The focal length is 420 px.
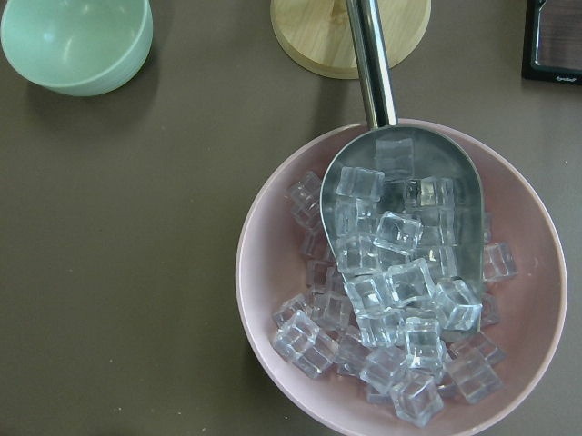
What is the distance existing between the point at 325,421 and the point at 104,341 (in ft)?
0.71

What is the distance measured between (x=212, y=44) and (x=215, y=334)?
0.901 feet

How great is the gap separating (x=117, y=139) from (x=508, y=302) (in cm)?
36.1

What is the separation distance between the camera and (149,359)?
0.36 metres

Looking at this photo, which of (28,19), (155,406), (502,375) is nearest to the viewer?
(502,375)

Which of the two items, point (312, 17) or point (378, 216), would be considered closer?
point (378, 216)

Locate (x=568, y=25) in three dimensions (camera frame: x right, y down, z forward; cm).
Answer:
(24.8, -17.1, 37.4)

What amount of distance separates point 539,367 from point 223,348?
0.23 metres

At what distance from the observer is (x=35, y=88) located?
0.42 metres

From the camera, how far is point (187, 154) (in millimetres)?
390

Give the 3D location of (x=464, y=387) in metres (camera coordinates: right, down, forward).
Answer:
(0.109, 0.108, 0.266)

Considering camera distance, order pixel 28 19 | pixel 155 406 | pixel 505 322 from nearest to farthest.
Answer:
pixel 505 322 < pixel 155 406 < pixel 28 19

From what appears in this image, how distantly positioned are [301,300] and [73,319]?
209mm

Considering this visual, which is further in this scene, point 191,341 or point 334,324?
point 191,341

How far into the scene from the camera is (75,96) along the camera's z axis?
0.41 metres

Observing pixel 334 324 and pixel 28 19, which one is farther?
pixel 28 19

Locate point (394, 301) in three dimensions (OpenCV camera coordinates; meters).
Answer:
(0.064, 0.053, 0.265)

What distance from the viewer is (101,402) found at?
35.3 centimetres

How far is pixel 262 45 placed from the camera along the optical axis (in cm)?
40.5

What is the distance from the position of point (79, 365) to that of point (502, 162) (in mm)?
368

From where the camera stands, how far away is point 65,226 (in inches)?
15.23

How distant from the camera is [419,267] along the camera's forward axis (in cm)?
25.7

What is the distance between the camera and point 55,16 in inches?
15.90
